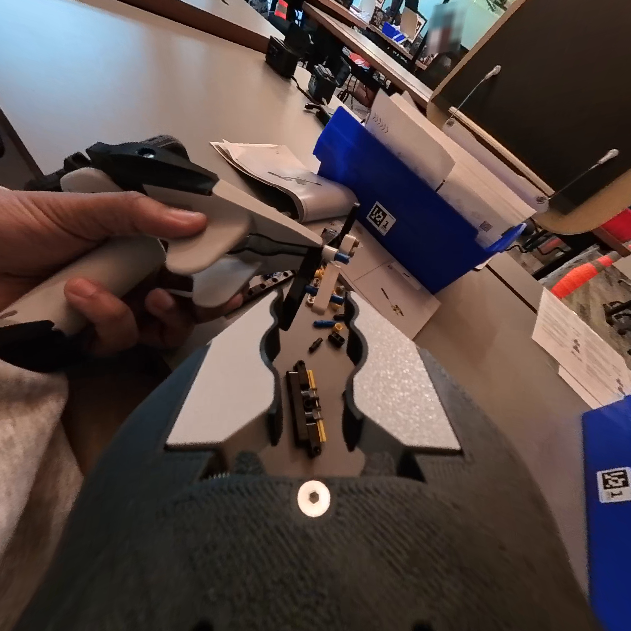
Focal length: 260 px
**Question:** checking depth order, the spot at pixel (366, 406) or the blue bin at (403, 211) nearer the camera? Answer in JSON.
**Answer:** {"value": "spot at pixel (366, 406)"}

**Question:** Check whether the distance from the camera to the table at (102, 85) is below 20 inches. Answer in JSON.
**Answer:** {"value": true}

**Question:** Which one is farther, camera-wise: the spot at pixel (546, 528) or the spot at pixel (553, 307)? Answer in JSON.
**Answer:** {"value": "spot at pixel (553, 307)"}

